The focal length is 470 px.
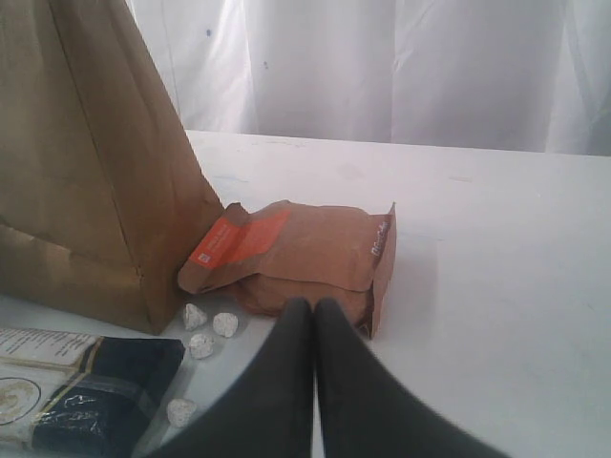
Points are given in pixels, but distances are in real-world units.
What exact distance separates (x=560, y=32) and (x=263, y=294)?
23.77 inches

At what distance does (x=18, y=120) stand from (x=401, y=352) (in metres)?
0.314

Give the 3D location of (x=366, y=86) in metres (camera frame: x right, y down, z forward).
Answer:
(0.102, -0.203, 0.783)

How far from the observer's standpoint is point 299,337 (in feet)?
0.302

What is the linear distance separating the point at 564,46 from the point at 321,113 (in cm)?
38.1

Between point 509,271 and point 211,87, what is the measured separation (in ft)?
2.024

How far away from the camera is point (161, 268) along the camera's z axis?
0.392m

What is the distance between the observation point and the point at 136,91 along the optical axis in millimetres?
329

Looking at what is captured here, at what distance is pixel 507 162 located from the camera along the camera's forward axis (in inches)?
26.11

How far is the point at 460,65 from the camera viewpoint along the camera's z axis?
29.06 inches

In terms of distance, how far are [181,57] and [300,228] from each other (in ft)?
1.849

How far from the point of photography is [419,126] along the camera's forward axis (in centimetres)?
79.6

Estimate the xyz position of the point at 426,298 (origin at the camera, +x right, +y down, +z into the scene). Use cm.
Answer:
(10.7, 7.9, 41.5)

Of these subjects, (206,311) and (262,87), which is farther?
(262,87)

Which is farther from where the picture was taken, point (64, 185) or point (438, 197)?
point (438, 197)

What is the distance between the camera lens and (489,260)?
0.463 m

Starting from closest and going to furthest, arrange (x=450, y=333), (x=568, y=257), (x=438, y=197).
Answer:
(x=450, y=333) < (x=568, y=257) < (x=438, y=197)

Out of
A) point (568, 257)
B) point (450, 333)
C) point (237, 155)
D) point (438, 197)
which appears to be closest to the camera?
point (450, 333)

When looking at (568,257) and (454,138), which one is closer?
(568,257)

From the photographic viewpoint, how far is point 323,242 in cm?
40.1

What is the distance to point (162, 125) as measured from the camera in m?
0.364

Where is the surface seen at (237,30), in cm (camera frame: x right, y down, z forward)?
(-11.4, -30.1, 79.8)

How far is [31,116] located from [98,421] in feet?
0.640
